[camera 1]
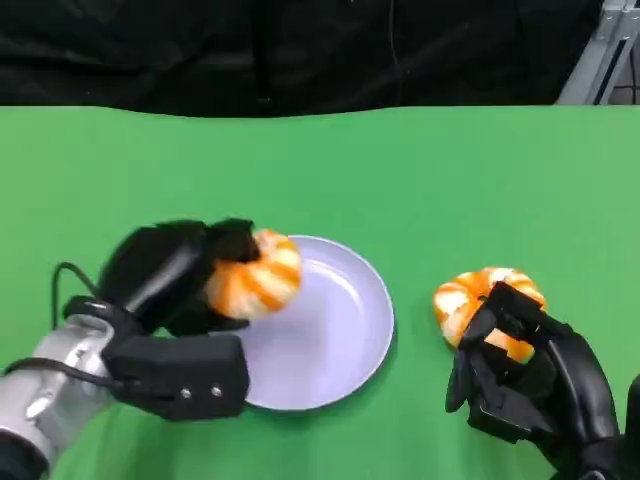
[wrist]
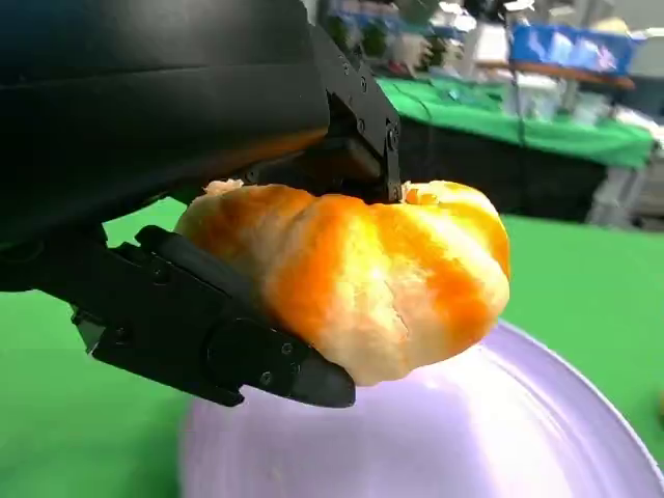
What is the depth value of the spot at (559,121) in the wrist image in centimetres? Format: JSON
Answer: {"estimate_cm": 80.9}
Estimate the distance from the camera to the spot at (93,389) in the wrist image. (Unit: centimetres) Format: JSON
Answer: {"estimate_cm": 19.9}
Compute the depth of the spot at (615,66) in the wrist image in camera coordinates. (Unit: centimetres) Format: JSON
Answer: {"estimate_cm": 80.6}
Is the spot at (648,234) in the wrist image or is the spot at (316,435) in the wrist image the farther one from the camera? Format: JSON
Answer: {"estimate": "spot at (648,234) in the wrist image"}
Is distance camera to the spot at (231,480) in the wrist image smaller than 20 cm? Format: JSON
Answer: {"estimate": true}
